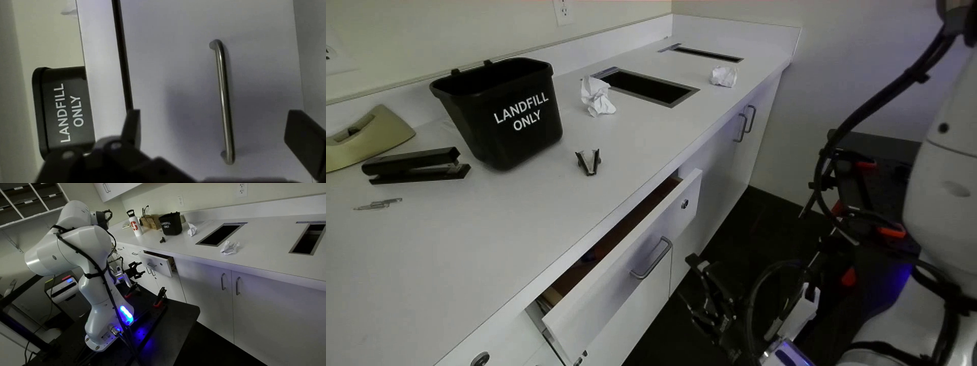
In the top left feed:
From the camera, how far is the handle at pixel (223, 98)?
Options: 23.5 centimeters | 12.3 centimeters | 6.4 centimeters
23.5 centimeters
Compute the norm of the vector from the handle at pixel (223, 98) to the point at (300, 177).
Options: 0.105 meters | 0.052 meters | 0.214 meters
0.105 meters
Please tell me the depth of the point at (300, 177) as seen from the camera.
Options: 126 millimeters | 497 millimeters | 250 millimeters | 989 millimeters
250 millimeters
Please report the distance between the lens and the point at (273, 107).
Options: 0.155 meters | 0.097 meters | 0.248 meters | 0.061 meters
0.248 meters
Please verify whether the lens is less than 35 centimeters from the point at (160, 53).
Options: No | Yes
Yes
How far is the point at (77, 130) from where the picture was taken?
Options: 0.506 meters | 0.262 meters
0.506 meters
